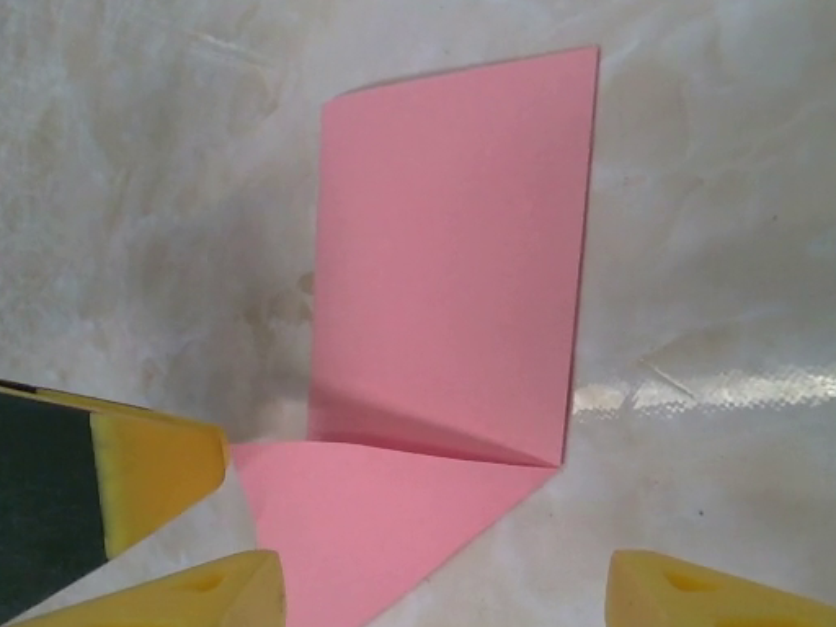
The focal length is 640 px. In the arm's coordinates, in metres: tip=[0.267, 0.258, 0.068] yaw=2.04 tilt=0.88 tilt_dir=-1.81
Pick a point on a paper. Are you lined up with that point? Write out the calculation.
Paper: at (454, 172)
Spot straight below the gripper: (632, 517)
Offset right in the image ≈ -0.047 m
Offset up in the image ≈ 0.086 m
Image right, in the arm's axes = (cos(yaw), sin(yaw)) = (cos(2.04), sin(2.04)) = (-0.452, 0.892)
Image up, in the arm's axes = (-sin(yaw), cos(yaw)) = (-0.892, -0.452)
Move = offset right × image right + offset up × image up = -0.047 × (-0.452, 0.892) + 0.086 × (-0.892, -0.452) = (-0.055, -0.081) m
Goal = tip + move = (0.267, 0.258) + (-0.055, -0.081) = (0.212, 0.177) m
Length of the move = √((-0.055)² + (-0.081)²) = 0.098 m
Lined up (within 0.02 m)? 0.098 ≥ 0.02, so no
